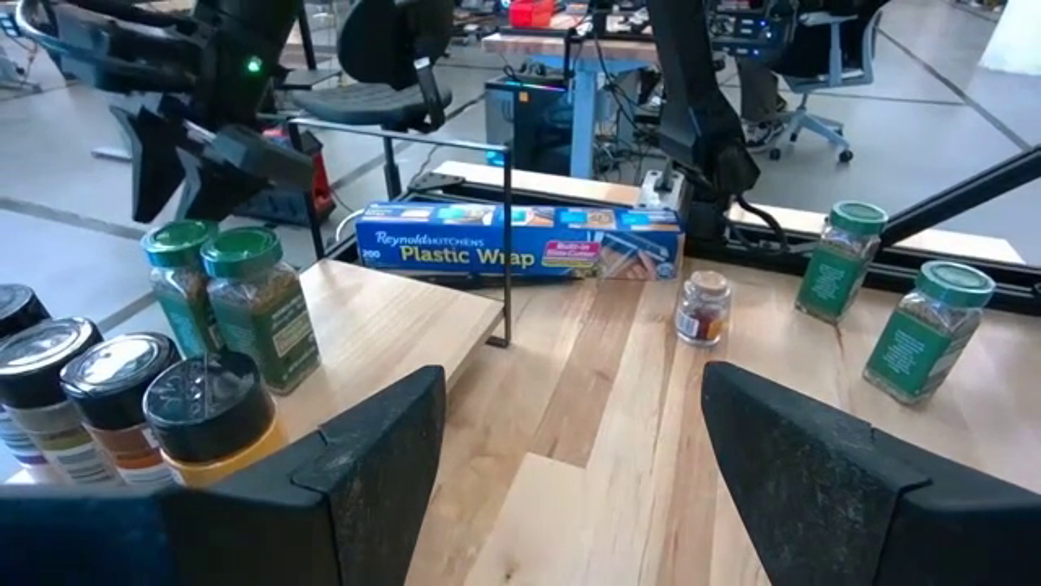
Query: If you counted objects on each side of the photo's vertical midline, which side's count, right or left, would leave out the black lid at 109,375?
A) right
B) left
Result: A
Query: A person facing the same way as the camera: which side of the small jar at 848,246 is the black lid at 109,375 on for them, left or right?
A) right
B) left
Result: B
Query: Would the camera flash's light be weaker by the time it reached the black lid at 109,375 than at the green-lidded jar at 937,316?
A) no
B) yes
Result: A
